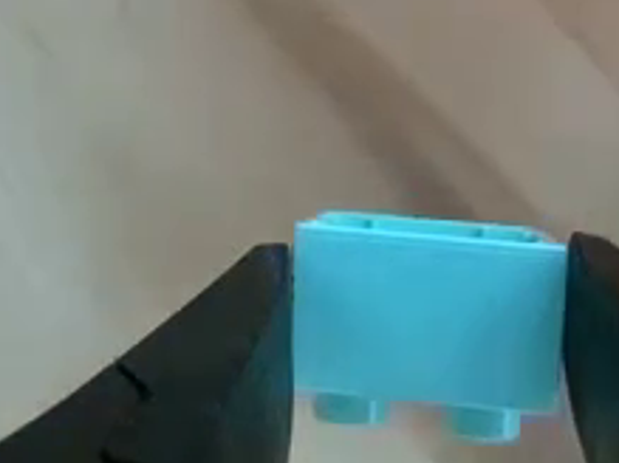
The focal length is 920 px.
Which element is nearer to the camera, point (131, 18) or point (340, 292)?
point (340, 292)

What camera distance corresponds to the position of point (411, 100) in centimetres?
21.6

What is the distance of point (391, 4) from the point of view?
0.22 meters

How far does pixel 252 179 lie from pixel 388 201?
0.03m

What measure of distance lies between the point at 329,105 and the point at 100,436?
0.516 feet

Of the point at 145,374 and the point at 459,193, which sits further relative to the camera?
the point at 459,193

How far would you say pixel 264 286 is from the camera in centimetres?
9.5

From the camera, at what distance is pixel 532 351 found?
0.10m

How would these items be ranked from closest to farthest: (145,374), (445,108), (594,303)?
(145,374) → (594,303) → (445,108)

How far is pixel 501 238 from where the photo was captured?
107 millimetres

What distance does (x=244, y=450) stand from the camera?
3.11 inches

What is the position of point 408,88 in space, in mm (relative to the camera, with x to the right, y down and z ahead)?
(24, -34, 216)

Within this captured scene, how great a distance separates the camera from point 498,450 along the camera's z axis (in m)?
0.22

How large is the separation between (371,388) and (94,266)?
127 mm

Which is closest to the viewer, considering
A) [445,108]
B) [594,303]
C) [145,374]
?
[145,374]

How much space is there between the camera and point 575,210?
216 mm

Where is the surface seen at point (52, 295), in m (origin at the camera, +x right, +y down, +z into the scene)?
(-0.059, 0.014, 0.217)

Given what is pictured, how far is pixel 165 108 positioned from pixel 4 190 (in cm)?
4.2

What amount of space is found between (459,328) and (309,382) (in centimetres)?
1.7

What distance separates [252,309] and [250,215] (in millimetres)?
128

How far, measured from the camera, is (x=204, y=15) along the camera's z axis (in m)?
0.22

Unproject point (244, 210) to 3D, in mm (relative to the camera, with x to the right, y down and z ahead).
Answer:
(-15, -5, 216)

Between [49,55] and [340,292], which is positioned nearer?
[340,292]
